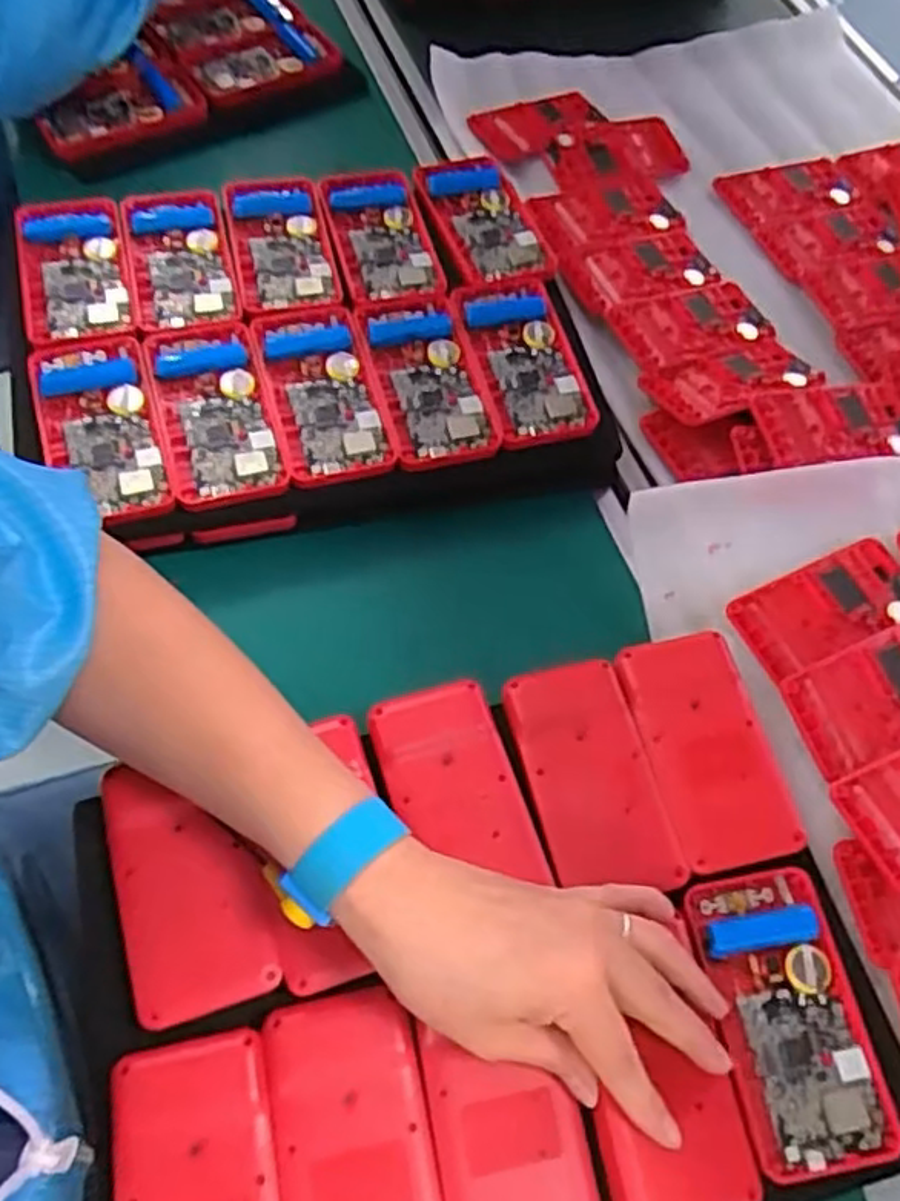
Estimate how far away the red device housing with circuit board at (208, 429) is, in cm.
51.1
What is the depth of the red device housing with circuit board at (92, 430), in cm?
49.9
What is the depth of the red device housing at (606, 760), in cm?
44.5
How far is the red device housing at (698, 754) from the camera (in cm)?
46.0
